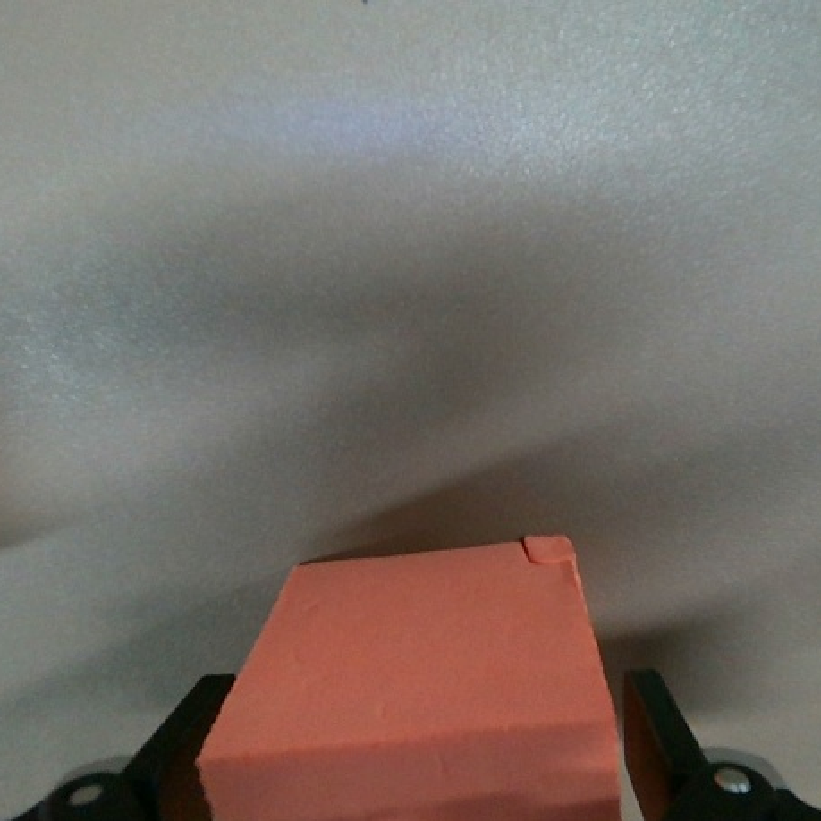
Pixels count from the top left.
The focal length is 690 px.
Estimate the distance from the fingertips to the orange cube at (x=412, y=691). Answer in a sentence.
=> The distance from the fingertips to the orange cube at (x=412, y=691) is 6.0 cm.
